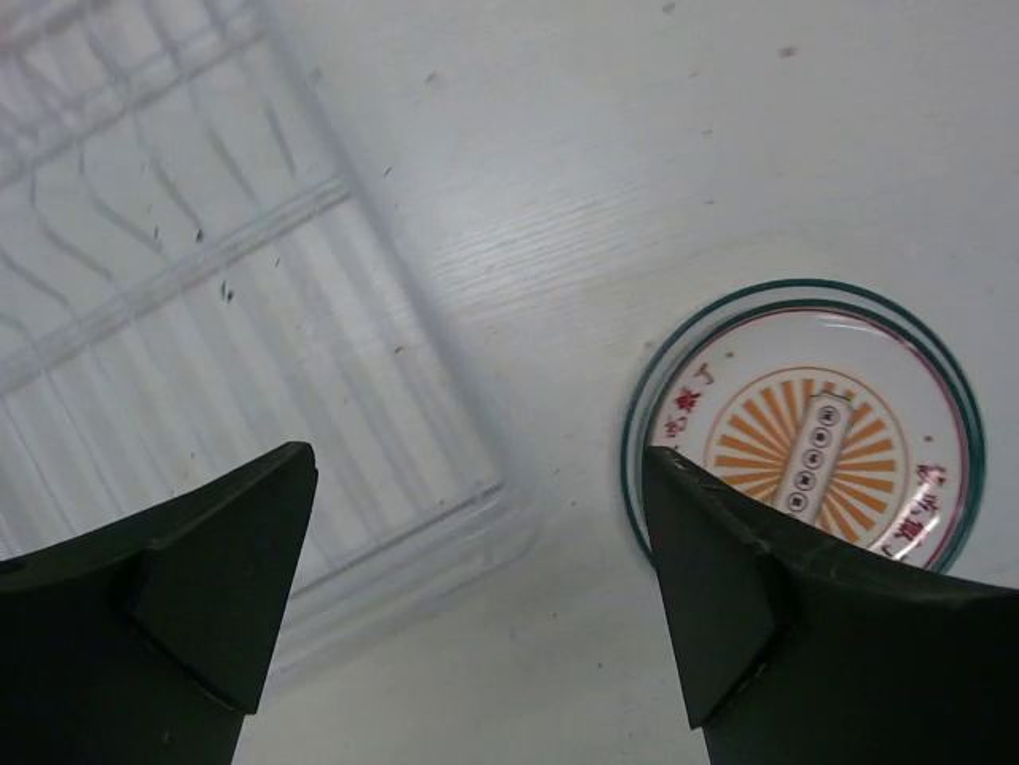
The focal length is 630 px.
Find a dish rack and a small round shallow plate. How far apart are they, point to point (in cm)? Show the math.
Dish rack: pixel (214, 303), depth ≈ 36.9 cm
Small round shallow plate: pixel (804, 389), depth ≈ 35.1 cm
Gap in the image plane ≈ 34.5 cm
Depth gap = 36.9 − 35.1 = 1.8 cm
Total distance = √(gap in the image plane² + depth gap²) = √(34.5² + 1.8²) = 34.5 cm
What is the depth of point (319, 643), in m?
0.371
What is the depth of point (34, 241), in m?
0.371
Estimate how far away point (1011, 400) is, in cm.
35.8
